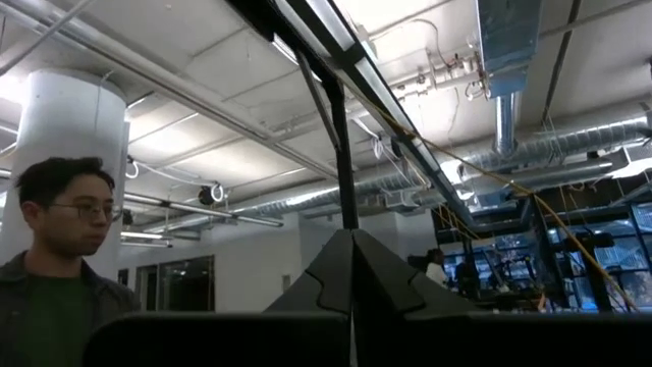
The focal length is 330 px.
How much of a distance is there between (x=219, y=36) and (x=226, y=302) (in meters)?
4.815

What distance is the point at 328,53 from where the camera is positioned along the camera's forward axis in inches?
66.89

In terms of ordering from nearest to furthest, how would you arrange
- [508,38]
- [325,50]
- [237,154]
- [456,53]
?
1. [325,50]
2. [508,38]
3. [456,53]
4. [237,154]

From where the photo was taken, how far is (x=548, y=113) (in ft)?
14.655

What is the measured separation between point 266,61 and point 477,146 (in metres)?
3.542

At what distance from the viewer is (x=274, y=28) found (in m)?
0.791

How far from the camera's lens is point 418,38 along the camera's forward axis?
2.964 meters

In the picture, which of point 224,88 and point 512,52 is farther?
point 224,88

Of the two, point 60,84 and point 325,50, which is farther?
point 60,84

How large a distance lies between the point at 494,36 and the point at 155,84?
2.694 metres

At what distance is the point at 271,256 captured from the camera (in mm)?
6238

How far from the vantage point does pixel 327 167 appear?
5.021 metres

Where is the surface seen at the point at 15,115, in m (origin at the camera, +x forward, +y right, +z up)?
(3.261, -3.072, 0.706)

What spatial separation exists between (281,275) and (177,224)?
2.185 m

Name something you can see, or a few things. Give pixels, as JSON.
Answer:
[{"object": "person", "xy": [51, 266]}]

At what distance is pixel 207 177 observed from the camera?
5455mm

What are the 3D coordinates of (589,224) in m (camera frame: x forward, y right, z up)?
(6.089, 4.961, -0.715)

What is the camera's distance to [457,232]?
6.247 meters
